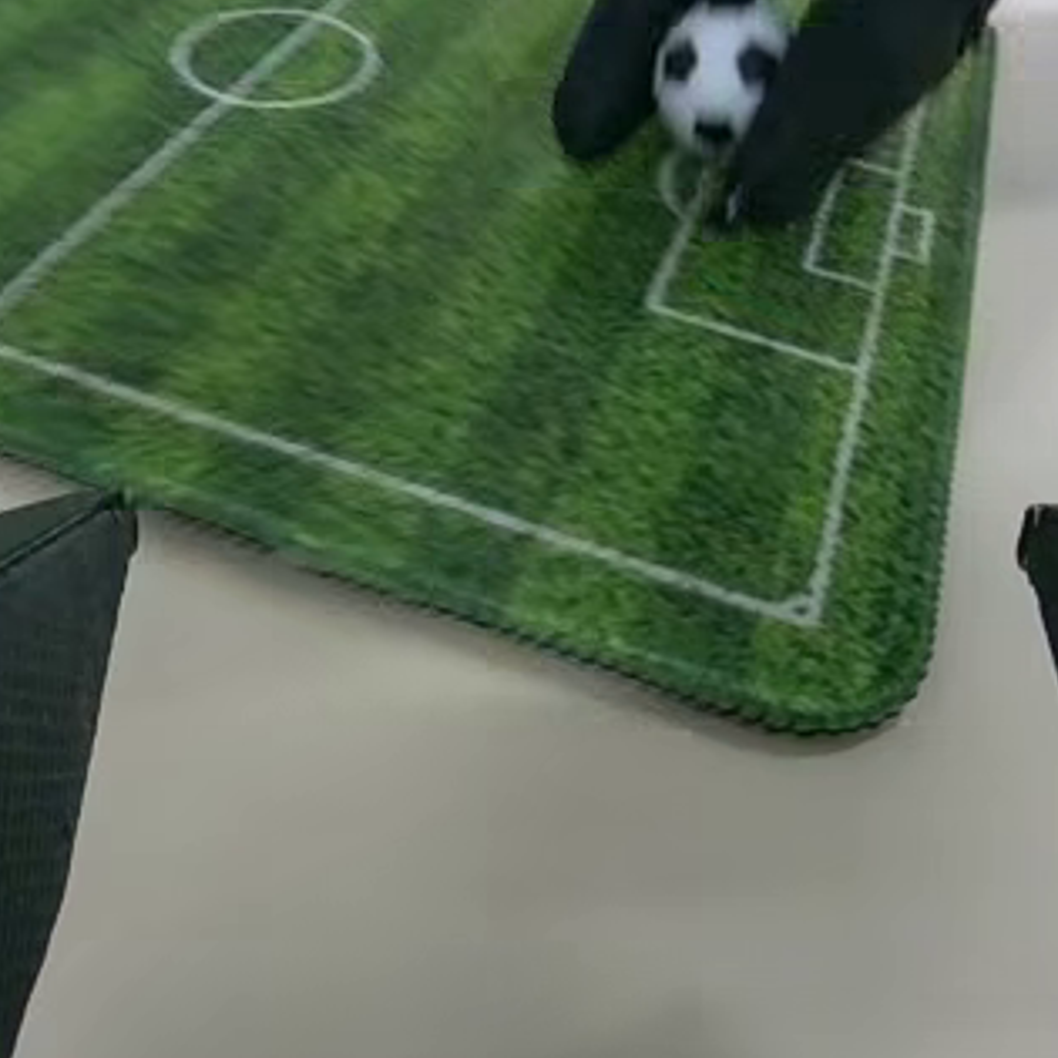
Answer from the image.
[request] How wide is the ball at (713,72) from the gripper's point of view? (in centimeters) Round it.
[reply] From the image, the width of the ball at (713,72) is estimated at 2 cm.
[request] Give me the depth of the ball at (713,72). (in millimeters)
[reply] The ball at (713,72) has a depth from the camera of 196 mm.
